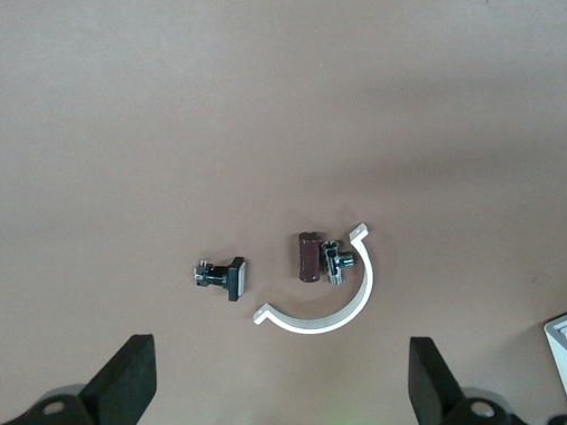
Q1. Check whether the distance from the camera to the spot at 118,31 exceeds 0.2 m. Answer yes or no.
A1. yes

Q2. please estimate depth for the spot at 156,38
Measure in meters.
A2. 0.491 m

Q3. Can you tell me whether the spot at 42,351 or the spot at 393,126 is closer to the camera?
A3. the spot at 393,126

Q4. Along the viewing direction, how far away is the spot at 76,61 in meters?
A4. 0.499 m

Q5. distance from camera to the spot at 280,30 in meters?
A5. 0.488 m

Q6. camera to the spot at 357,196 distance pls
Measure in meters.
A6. 0.557 m

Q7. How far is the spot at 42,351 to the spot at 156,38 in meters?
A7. 0.460 m

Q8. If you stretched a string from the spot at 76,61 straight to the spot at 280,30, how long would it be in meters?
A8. 0.236 m

